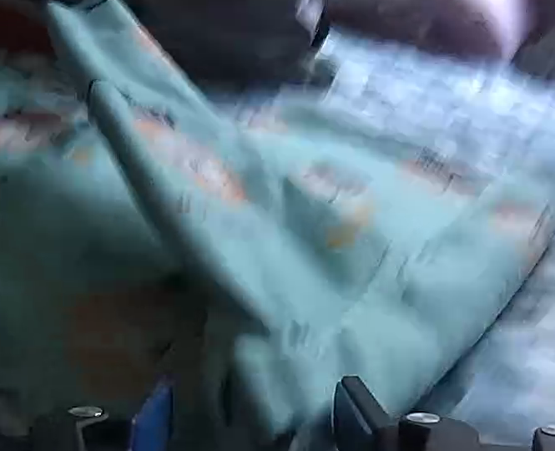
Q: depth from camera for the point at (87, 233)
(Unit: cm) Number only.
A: 27.4
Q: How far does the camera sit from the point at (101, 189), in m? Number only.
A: 0.311
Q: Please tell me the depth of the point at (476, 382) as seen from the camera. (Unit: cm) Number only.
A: 24.6
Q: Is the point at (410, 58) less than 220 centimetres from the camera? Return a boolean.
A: True
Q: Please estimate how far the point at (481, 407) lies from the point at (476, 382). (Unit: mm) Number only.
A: 18
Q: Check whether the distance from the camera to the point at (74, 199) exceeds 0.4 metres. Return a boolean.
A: False
